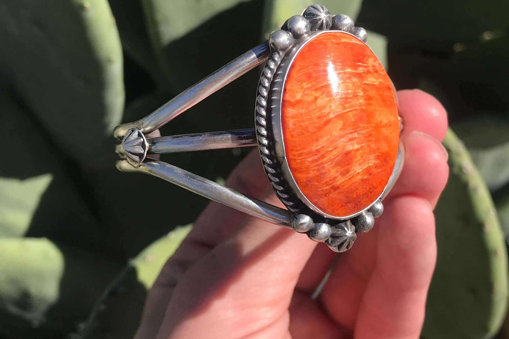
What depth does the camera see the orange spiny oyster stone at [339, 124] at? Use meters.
About 0.184 meters from the camera.
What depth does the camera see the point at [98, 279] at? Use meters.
About 0.253 meters from the camera.
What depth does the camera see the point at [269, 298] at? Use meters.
About 0.199 meters from the camera.
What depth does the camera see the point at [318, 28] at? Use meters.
About 0.193 meters from the camera.
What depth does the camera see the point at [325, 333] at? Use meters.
About 0.247 meters from the camera.
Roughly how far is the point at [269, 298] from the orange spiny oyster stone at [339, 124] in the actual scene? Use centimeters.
~4.2 centimeters
